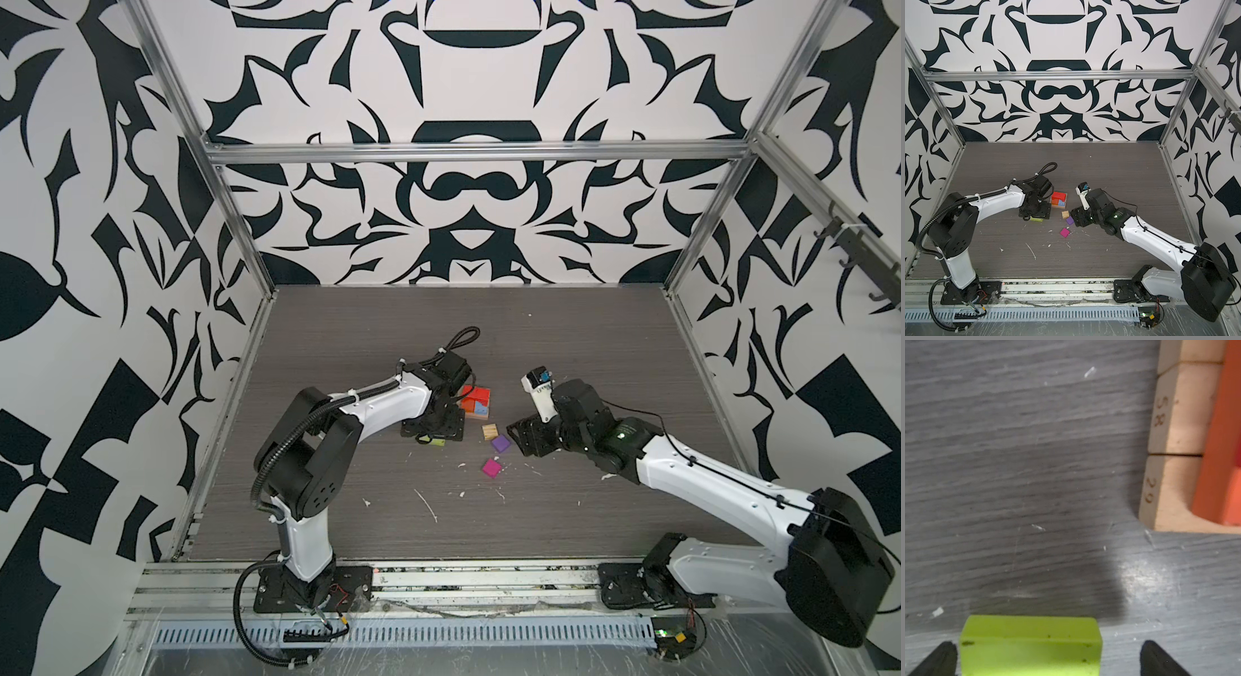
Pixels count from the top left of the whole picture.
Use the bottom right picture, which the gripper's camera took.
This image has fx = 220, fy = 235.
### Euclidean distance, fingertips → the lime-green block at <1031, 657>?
0.005 m

